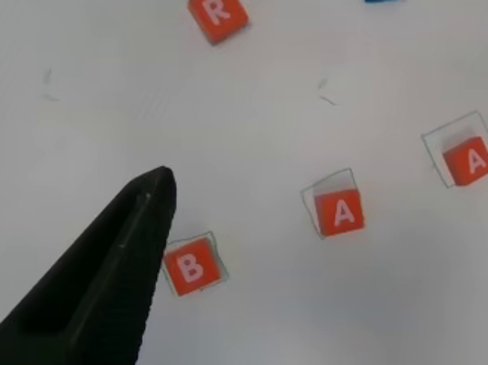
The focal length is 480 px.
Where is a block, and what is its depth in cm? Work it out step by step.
Position in the image: (215, 8)
Edges: (199, 23), (237, 1)
Span in pixels = sqrt((237 - 199)**2 + (23 - 1)**2) = 44 px
Real span ~ 3.0 cm
Depth = focal length * real span / span in pixels = 480 * 3.0 / 44 = 32.7 cm
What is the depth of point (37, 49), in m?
0.304
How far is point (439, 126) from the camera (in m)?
0.382
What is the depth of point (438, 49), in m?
0.381
